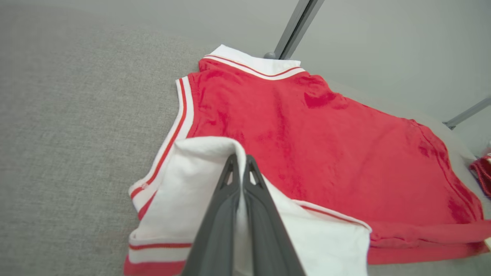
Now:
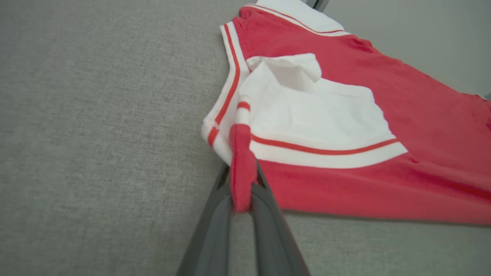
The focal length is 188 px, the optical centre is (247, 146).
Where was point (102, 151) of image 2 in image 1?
out of view
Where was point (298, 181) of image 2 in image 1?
out of view
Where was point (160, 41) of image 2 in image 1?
[98, 160]
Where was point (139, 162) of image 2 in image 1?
out of view
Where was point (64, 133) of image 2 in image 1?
out of view
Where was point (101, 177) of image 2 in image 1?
out of view
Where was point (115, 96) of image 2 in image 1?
[43, 255]
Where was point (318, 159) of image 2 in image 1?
out of view
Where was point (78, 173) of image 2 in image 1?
out of view
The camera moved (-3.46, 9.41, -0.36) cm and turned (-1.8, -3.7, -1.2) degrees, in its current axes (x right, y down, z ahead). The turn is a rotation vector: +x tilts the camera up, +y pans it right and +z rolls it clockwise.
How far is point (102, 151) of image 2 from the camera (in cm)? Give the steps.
In image 1: out of view, so can't triangulate
Estimated depth: about 10.2 cm
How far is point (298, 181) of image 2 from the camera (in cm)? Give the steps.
In image 1: out of view, so can't triangulate
Estimated depth: about 12.4 cm
